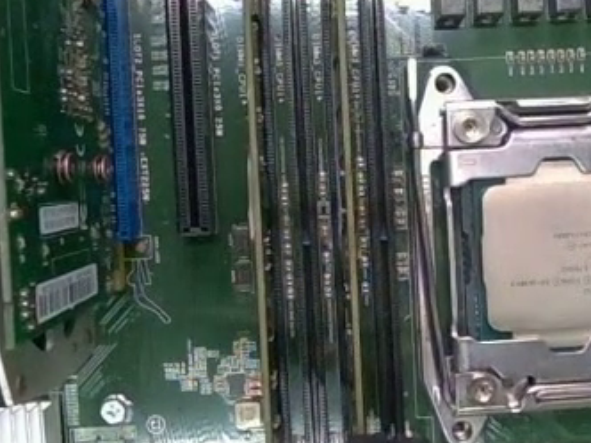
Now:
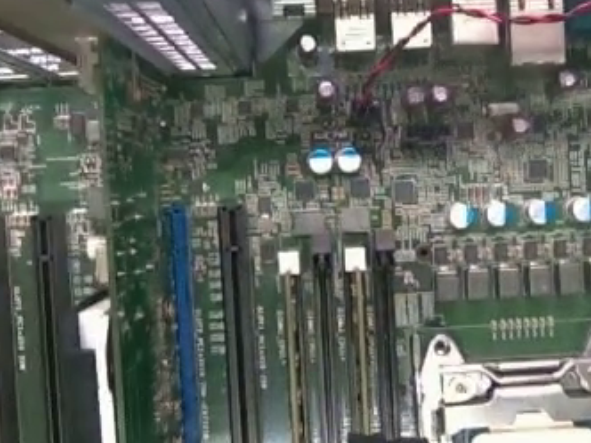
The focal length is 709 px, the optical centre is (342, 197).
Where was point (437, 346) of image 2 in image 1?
[438, 79]
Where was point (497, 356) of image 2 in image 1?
[515, 93]
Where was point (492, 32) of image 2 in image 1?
out of view
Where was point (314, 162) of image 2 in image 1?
out of view
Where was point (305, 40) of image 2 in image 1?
out of view
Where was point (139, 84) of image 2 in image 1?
out of view
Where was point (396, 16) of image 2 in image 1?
out of view
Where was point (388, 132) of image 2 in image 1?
out of view
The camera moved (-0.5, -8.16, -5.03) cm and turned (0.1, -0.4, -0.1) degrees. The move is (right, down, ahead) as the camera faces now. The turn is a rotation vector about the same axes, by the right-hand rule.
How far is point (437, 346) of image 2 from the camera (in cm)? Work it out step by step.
Same point in image 1: (438, 79)
Lens distortion: small
Without the rotation = (438, 79) rotated by (-0.1, 0.4, 0.1) degrees = (443, 80)
Parallax in y = 80 - 346 = -266 px
Pixels from centre = 80 - 197 = -117 px
Depth = (focal length * move down - pixels from centre * move ahead) / parallax = (709 * (-8.16) - (-117) * (-5.03)) / (-266) = (-5785.44 - 588.51) / (-266) = -6373.95 / (-266) = 24.0 cm
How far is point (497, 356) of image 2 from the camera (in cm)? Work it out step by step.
Same point in image 1: (515, 93)
Lens distortion: small
Without the rotation = (515, 93) rotated by (-0.1, 0.4, 0.1) degrees = (520, 94)
Parallax in y = 94 - 356 = -262 px
Pixels from centre = 94 - 197 = -103 px
Depth = (focal length * move down - pixels from centre * move ahead) / parallax = (709 * (-8.16) - (-103) * (-5.03)) / (-262) = (-5785.44 - 518.09) / (-262) = -6303.53 / (-262) = 24.1 cm
